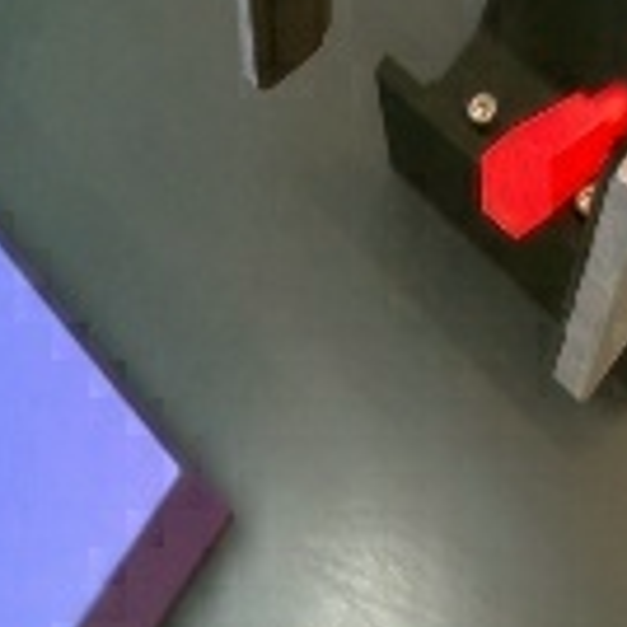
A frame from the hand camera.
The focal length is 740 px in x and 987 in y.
If you stretched a string from the spot at (152, 423) straight to the spot at (77, 91), how long would it be? 152 mm
whether the spot at (212, 255) is farther from the viewer than the spot at (152, 423)
Return a boolean. true
How far does the spot at (67, 2) lie from the point of view of this shot? 359 mm
